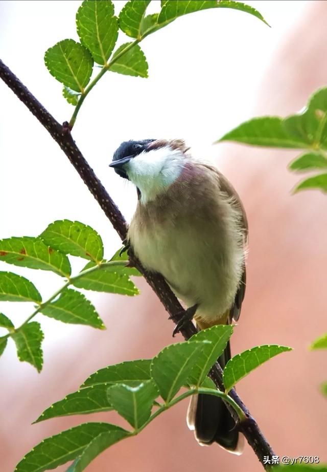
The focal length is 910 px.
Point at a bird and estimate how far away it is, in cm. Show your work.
Location: (191, 249)
Opposite edges: (165, 139), (237, 451)
Size in pixels = √((237 − 165)² + (451 − 139)²) = 320 px
Actual size ≈ 21.0 cm
Depth = focal length × actual size ÷ size in pixels = 910 × 21.0 ÷ 320 = 59.7 cm
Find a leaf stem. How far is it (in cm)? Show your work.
Location: (69, 283)
Opposite edges: (4, 336), (125, 260)
Size in pixels = √((125 − 4)² + (336 − 260)²) = 143 px
Actual size ≈ 7.6 cm
Depth = focal length × actual size ÷ size in pixels = 910 × 7.6 ÷ 143 = 48.4 cm
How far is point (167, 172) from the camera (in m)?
0.598
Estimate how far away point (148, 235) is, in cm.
57.9
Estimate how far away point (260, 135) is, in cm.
32.2
